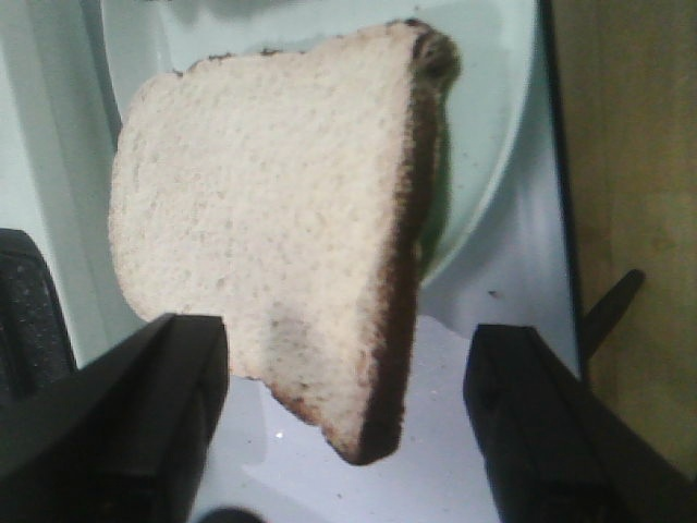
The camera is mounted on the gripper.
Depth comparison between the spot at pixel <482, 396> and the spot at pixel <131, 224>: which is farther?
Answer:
Depth comparison of the spot at pixel <482, 396> and the spot at pixel <131, 224>: the farther is the spot at pixel <131, 224>.
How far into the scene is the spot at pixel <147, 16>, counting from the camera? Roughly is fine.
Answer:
The distance between the lens and the spot at pixel <147, 16> is 0.23 meters.
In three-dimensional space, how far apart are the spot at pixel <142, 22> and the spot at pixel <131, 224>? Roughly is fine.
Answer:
The real-world distance between the spot at pixel <142, 22> and the spot at pixel <131, 224> is approximately 0.09 meters.
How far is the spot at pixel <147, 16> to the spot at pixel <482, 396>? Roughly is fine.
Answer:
The real-world distance between the spot at pixel <147, 16> and the spot at pixel <482, 396> is approximately 0.21 meters.
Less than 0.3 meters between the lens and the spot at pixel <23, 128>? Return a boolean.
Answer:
True
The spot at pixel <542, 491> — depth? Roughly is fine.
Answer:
The depth at the spot at pixel <542, 491> is 0.07 meters.
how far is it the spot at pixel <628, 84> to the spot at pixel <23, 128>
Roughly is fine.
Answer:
As the crow flies, the spot at pixel <628, 84> to the spot at pixel <23, 128> is 0.84 meters.
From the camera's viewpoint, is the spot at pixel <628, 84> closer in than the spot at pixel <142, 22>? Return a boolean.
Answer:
False
